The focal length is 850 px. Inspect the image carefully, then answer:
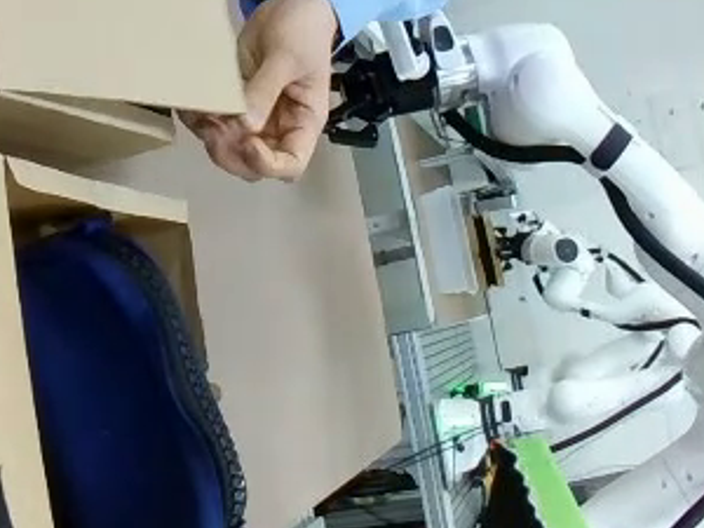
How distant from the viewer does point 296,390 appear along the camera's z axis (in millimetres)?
872

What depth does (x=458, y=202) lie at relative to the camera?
254.3cm

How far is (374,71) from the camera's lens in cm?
98.2

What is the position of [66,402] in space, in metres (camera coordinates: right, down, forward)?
(-0.150, 0.075, 0.430)

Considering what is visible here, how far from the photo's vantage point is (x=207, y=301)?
0.716 metres

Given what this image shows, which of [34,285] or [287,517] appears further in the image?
[287,517]

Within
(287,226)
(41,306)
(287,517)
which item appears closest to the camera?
(41,306)

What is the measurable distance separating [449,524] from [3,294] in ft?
6.030

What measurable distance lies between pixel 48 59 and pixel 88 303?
13.1 centimetres

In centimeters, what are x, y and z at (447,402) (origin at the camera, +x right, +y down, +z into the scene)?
(24.5, 34.7, 212.7)

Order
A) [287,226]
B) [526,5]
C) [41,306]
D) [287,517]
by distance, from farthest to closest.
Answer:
[526,5], [287,226], [287,517], [41,306]

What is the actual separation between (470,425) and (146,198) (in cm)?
173.6

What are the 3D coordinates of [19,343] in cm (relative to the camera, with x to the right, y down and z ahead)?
(-14.1, 3.5, 34.3)

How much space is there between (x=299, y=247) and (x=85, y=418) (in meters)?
0.550

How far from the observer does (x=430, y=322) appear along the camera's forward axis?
6.875 feet

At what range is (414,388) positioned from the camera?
2.070m

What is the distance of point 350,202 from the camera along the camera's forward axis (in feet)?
3.898

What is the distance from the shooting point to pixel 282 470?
0.797m

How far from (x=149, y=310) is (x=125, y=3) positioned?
18.8 centimetres

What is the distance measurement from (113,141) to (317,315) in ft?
1.721

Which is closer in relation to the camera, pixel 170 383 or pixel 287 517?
pixel 170 383

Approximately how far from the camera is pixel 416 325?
82.87 inches
